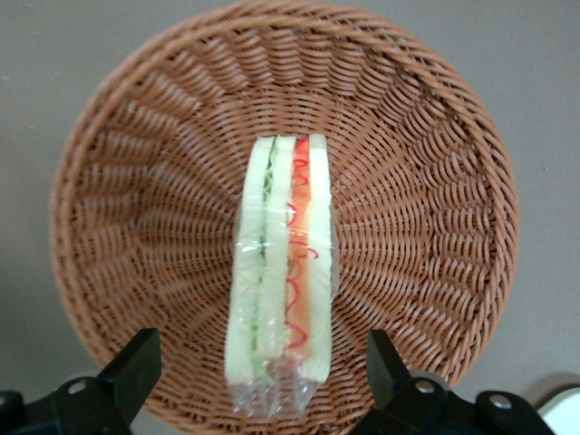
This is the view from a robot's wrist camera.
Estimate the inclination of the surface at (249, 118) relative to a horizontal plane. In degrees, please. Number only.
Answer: 7
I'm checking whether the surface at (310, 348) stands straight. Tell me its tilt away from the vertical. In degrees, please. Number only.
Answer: 57
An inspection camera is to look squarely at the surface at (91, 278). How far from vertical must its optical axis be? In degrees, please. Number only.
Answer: 58
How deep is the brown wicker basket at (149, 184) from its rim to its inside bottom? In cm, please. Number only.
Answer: 4.6
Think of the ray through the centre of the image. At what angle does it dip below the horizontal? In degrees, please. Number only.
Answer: 81
